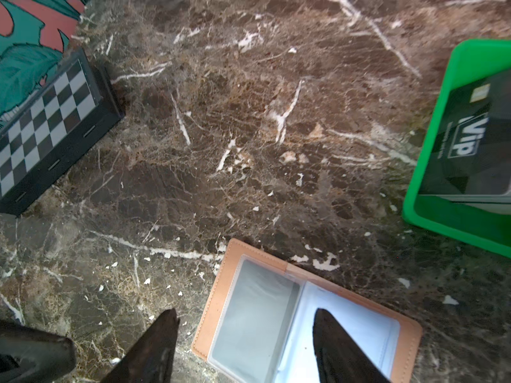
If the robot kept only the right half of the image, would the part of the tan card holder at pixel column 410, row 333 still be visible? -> Yes
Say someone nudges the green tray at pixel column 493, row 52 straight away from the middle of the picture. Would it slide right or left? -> Right
